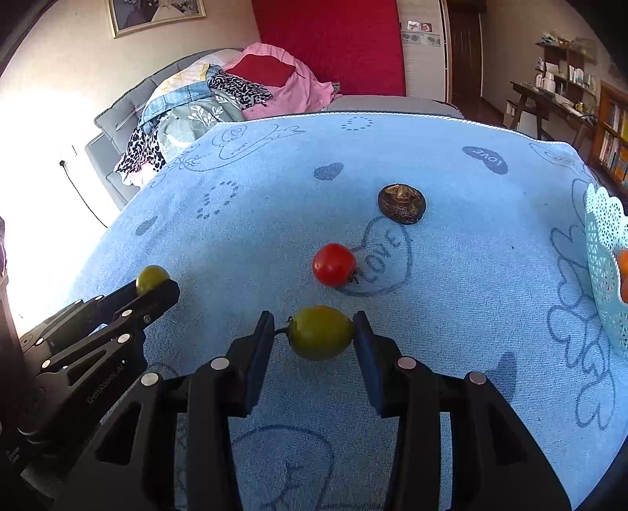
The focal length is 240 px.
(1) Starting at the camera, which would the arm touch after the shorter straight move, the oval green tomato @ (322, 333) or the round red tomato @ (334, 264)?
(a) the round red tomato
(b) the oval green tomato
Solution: (b) the oval green tomato
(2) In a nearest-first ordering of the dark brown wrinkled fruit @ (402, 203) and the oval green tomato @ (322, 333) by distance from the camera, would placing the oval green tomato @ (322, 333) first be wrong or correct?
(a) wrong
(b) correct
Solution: (b) correct
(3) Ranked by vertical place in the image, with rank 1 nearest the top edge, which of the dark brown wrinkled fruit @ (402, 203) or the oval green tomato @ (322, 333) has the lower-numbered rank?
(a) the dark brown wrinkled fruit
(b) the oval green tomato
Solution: (a) the dark brown wrinkled fruit
